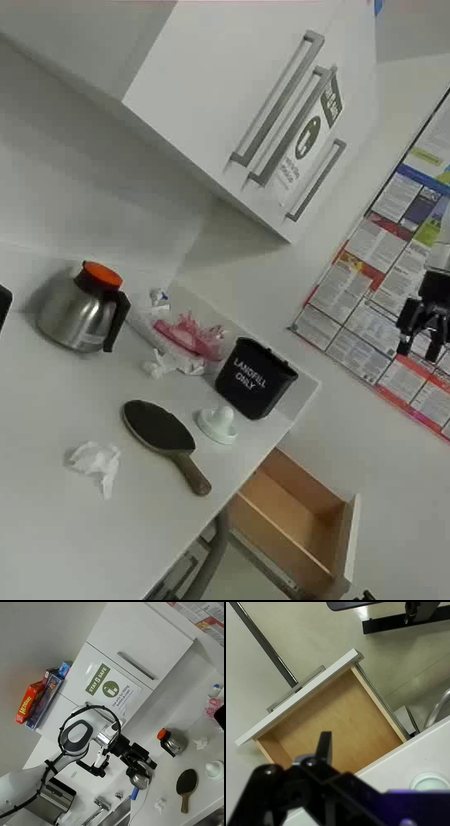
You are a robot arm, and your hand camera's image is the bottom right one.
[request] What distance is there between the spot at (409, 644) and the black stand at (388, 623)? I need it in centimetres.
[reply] around 19.5 centimetres
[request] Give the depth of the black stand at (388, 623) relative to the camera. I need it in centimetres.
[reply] around 126.4 centimetres
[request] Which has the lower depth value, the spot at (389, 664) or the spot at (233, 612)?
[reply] the spot at (389, 664)
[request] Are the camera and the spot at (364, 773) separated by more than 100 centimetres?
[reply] no
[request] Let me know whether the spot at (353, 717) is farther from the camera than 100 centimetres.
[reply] no
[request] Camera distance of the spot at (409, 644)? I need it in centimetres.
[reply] around 135.1 centimetres
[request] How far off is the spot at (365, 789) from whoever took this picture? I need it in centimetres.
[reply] around 8.8 centimetres
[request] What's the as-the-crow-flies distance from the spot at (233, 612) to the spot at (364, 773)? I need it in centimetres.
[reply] around 157.1 centimetres
